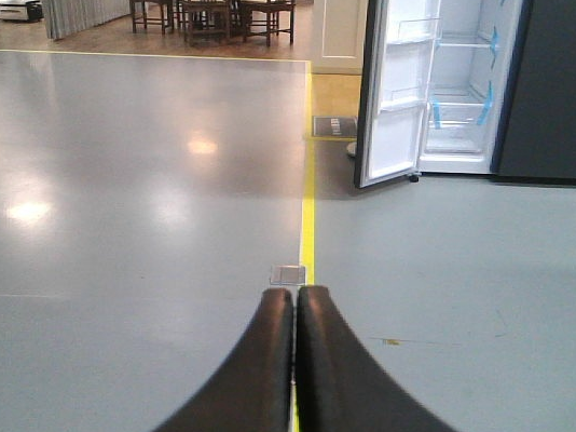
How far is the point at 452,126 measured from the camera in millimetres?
2555

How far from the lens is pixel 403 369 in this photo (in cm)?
140.0

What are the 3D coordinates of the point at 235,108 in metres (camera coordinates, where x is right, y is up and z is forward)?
(-0.360, 0.739, 3.641)

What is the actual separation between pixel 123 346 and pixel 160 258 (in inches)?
17.98

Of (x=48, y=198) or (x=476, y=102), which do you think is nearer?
(x=48, y=198)

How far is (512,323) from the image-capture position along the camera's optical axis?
158.2 centimetres

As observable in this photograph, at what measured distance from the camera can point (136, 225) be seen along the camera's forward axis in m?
2.102

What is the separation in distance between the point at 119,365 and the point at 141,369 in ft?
0.208

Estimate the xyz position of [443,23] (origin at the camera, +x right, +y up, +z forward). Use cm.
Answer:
(80.2, 99.3, 271.5)

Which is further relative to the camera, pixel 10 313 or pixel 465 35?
pixel 465 35

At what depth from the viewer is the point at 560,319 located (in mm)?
1608

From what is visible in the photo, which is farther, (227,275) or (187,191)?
(187,191)

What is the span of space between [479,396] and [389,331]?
301 millimetres

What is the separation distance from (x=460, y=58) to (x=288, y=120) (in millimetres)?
1120

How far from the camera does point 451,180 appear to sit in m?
2.541

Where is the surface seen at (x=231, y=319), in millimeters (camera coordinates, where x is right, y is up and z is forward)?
(-167, -303, 1582)

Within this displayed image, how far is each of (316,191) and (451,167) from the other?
2.305 ft

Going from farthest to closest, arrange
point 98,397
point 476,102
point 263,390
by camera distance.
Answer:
point 476,102
point 98,397
point 263,390

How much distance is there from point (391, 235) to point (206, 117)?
5.960 ft

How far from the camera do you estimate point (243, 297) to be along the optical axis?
5.508 feet

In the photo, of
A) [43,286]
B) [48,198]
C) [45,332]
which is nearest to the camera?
[45,332]

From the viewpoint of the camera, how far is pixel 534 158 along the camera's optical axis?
2469 millimetres

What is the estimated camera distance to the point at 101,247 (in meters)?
1.943
